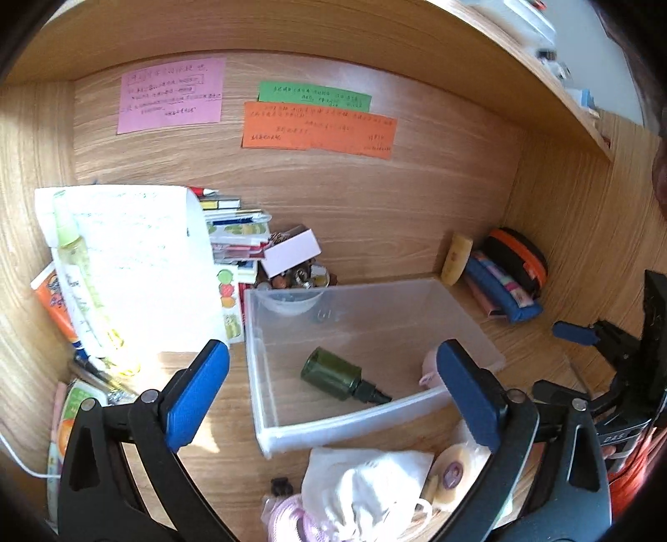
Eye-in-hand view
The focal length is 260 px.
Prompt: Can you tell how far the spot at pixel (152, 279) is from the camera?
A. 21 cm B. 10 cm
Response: A

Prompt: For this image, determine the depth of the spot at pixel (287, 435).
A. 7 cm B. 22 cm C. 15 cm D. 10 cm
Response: C

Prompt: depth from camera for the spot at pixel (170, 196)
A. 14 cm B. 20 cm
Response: A

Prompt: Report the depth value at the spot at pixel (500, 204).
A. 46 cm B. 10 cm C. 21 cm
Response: A

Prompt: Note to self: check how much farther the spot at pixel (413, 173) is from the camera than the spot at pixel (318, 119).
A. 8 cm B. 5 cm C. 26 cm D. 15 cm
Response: A

